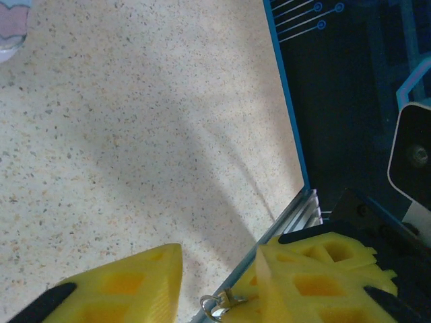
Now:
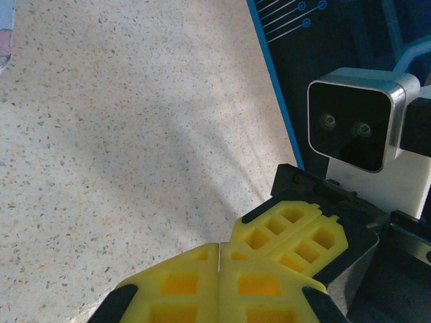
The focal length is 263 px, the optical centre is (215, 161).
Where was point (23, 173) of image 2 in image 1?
[28, 165]
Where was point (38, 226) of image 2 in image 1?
[41, 223]
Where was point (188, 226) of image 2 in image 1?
[193, 228]
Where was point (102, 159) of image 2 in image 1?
[111, 154]
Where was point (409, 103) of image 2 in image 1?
moved
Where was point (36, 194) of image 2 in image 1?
[39, 188]
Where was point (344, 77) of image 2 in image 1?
moved
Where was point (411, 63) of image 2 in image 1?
[425, 74]
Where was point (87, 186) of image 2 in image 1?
[93, 182]
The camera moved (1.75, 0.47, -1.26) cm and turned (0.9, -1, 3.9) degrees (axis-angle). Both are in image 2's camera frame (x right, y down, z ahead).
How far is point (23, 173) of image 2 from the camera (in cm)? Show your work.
In image 1: (28, 165)
Lens distortion: small
With the camera's turn undone = (28, 165) rotated by (-0.9, 1, -3.9) degrees = (36, 181)
Disparity in x = 36 - 23 = 13 px
Pixels from centre = 36 - 215 = -179 px
Depth = (focal length * move right - pixels from centre * move ahead) / disparity = (263 * 1.75 - (-179) * (-1.26)) / 13 = (460.25 - 225.54) / 13 = 234.71 / 13 = 18.1 cm
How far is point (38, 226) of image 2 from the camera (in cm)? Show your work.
In image 1: (41, 223)
Lens distortion: small
With the camera's turn undone = (41, 223) rotated by (-0.9, 1, -3.9) degrees = (52, 238)
Disparity in x = 52 - 38 = 14 px
Pixels from centre = 52 - 215 = -163 px
Depth = (focal length * move right - pixels from centre * move ahead) / disparity = (263 * 1.75 - (-163) * (-1.26)) / 14 = (460.25 - 205.38) / 14 = 254.87 / 14 = 18.2 cm
